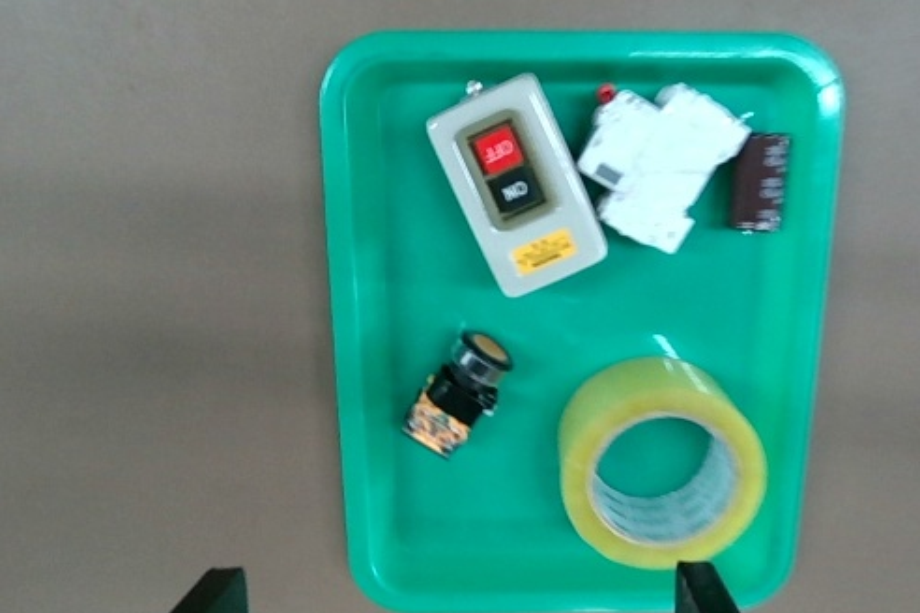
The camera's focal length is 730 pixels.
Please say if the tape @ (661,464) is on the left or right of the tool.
Right.
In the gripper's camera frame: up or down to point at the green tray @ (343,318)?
Up.
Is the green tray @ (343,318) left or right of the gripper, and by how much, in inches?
Left by 3.2in.
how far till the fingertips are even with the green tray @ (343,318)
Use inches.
9.1in.
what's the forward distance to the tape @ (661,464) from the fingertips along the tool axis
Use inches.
10.9in.
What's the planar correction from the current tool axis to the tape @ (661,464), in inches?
Right by 4.0in / down by 2.4in.
